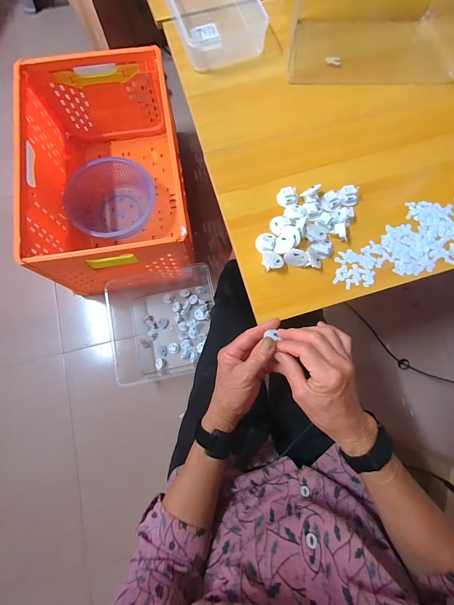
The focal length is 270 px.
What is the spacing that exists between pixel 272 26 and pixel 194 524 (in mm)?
826

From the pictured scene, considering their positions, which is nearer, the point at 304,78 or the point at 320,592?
the point at 320,592

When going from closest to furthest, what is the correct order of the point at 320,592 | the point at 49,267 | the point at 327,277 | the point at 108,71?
the point at 320,592, the point at 327,277, the point at 49,267, the point at 108,71

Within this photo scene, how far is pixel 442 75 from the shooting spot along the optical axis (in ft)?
1.582

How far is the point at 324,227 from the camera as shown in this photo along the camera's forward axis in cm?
41.2

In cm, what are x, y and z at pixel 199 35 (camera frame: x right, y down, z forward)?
(-5.0, -49.2, 50.4)

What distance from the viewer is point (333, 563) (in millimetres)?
291

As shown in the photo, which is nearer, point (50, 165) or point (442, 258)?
point (442, 258)

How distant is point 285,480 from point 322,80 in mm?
659

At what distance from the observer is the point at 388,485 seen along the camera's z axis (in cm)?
30.2

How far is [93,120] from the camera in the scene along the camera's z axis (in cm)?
94.2

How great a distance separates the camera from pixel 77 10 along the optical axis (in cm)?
100.4

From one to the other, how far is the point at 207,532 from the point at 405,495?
24.7 cm

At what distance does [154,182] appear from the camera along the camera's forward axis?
1.003 metres

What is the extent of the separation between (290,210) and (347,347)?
219mm

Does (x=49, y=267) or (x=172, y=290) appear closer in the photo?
(x=49, y=267)

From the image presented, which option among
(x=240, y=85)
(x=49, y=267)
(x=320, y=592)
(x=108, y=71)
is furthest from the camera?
(x=108, y=71)

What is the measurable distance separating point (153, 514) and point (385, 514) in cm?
28.8

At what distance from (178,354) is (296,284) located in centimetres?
56.9

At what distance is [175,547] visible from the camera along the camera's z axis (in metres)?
0.335

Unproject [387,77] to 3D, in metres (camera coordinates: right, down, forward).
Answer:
(0.288, -0.405, 0.491)

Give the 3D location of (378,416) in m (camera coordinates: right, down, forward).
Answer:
(0.476, 0.358, 0.860)

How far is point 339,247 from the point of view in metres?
0.417
